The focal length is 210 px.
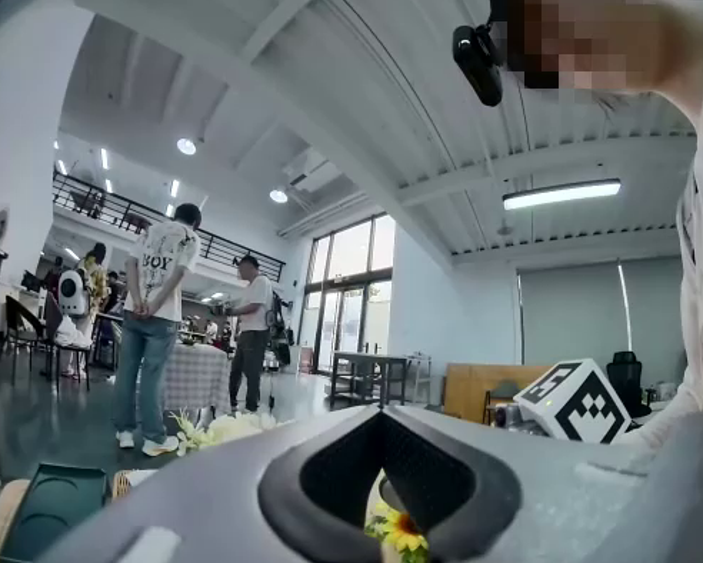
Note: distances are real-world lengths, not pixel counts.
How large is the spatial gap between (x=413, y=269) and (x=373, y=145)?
2.849 m

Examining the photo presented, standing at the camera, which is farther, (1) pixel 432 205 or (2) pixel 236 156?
(2) pixel 236 156

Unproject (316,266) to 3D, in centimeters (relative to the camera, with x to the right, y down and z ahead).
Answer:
(-109.1, -47.1, 673.5)

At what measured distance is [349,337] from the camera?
5.158 meters

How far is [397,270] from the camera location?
14.733 ft

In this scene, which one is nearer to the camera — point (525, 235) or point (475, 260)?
point (525, 235)

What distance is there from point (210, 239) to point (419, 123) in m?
6.266

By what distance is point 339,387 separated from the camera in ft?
10.288

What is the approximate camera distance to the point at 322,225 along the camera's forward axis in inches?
259.86

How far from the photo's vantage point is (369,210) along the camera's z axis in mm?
5769

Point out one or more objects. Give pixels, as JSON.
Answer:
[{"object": "sunflower", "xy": [402, 533]}]

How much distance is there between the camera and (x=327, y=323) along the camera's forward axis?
5689mm

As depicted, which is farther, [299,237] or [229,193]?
[299,237]

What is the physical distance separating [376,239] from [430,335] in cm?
300.1

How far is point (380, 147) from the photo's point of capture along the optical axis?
1.859m

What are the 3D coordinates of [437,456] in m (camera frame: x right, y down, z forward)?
(0.031, 0.066, 0.062)

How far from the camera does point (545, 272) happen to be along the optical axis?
9.106ft

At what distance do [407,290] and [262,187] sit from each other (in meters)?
5.704
